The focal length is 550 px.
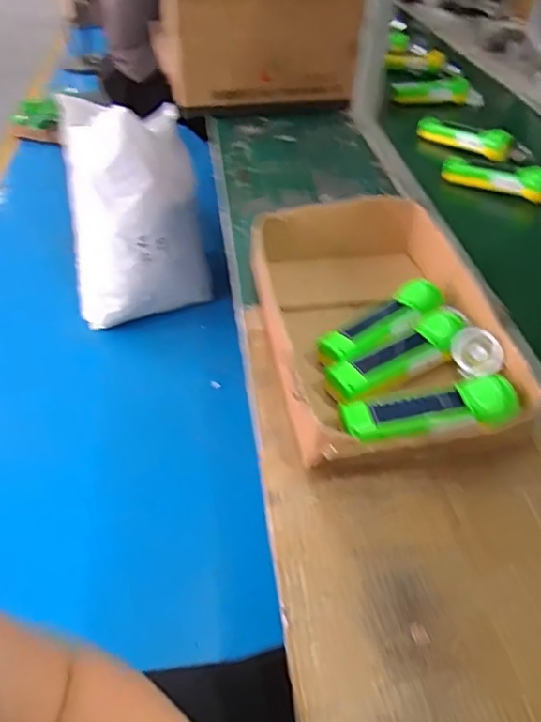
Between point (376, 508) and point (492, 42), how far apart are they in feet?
5.09

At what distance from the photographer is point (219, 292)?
70.56 inches

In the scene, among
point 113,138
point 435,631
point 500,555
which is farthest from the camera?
point 113,138

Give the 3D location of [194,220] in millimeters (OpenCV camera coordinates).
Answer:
(-234, -433, 1689)

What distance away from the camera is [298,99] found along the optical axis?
1.11 meters

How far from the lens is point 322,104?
112.5cm

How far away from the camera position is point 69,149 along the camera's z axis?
5.201 ft

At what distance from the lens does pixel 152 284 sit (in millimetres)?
1626

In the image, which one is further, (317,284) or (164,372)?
(164,372)

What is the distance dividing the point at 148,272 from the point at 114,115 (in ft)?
1.40

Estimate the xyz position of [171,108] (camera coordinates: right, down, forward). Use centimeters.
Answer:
(-28.5, -72.5, 157.3)

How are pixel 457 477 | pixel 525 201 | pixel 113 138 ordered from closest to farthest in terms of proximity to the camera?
1. pixel 457 477
2. pixel 525 201
3. pixel 113 138

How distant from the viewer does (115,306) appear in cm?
161.3

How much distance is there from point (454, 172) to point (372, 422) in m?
0.62

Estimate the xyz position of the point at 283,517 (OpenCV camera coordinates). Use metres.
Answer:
(0.011, 0.136, 0.480)

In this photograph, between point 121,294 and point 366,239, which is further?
point 121,294

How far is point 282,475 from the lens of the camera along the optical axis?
518mm

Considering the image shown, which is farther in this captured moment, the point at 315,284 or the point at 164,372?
the point at 164,372

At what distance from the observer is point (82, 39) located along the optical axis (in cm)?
212.2

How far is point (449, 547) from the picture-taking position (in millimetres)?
467

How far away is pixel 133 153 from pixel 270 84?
23.56 inches

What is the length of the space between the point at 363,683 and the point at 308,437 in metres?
0.20

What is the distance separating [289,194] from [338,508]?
0.57 m
